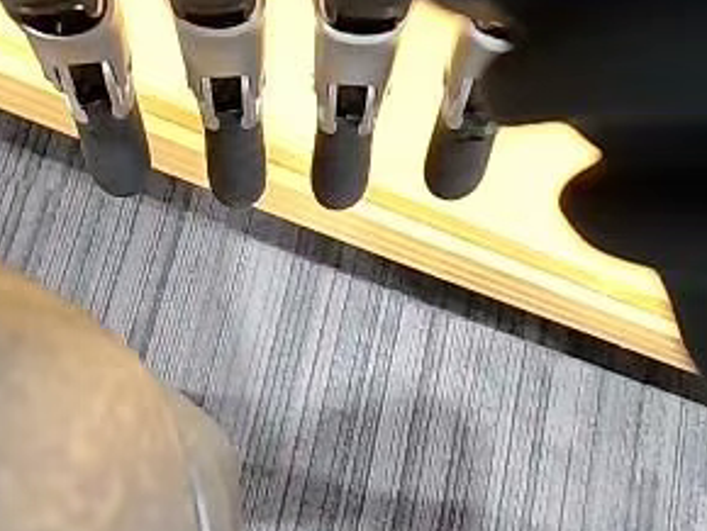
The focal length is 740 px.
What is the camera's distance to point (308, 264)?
59.2 centimetres

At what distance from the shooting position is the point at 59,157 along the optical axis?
0.53m

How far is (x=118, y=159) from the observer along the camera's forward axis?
0.15 metres

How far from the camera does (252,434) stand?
551 mm

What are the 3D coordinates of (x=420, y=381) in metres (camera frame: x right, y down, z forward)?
(0.055, 0.097, 0.612)

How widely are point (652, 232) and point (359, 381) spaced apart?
21.17 inches

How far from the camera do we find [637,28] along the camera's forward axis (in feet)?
0.18

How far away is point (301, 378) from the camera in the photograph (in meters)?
0.57

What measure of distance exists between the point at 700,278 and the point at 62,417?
0.225 ft

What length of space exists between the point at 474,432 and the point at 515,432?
0.131 feet

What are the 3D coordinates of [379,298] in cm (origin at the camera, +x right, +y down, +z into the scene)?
(2.1, 2.8, 61.0)

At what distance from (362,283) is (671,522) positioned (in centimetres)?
35.8

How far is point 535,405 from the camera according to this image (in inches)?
25.51

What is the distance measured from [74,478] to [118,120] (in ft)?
0.26

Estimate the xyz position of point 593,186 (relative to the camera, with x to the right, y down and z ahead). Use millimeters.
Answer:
(21, -7, 69)

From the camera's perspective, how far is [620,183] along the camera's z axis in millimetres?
66

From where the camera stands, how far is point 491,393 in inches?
24.95
